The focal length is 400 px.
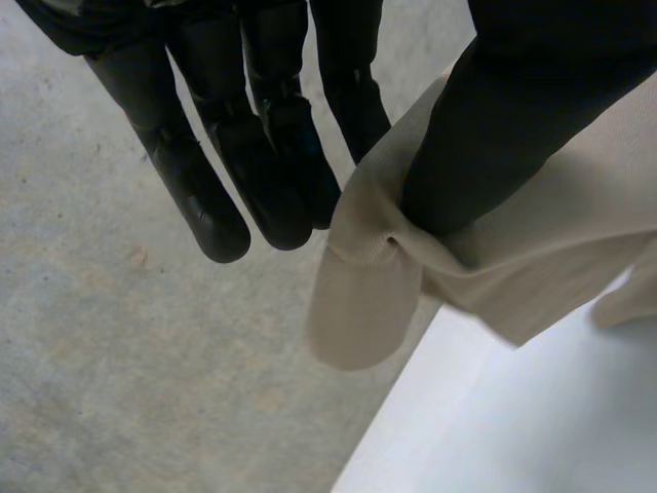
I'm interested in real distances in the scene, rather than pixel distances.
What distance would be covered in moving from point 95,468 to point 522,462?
19.77 inches

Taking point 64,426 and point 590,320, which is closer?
point 590,320

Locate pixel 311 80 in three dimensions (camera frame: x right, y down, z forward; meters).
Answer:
(-0.028, -0.266, 0.632)

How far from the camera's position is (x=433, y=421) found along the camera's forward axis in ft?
1.551

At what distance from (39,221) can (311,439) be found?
47.3 centimetres

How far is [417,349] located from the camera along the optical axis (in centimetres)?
62.5

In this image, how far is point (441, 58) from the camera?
696mm

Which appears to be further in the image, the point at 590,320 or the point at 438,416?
the point at 438,416

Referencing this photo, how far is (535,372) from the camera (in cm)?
38.6

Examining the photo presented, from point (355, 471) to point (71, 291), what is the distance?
0.450 m

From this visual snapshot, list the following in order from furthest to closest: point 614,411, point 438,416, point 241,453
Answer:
point 241,453 > point 438,416 > point 614,411

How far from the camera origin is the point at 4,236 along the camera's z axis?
50.7 centimetres

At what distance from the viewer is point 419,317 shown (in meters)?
0.638

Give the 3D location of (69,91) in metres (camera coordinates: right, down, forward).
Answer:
(-0.353, -0.215, 0.542)

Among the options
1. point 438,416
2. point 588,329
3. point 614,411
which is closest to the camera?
point 614,411

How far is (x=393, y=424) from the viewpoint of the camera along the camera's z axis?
0.546m

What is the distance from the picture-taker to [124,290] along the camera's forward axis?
0.537 meters

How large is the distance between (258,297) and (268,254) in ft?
0.210

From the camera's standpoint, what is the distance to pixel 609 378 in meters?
0.315

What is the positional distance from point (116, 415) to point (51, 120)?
40.0 centimetres

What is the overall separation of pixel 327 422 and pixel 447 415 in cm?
19.9

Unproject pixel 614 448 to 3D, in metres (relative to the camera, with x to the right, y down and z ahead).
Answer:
(0.200, 0.139, 0.280)

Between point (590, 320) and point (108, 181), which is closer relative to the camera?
point (590, 320)
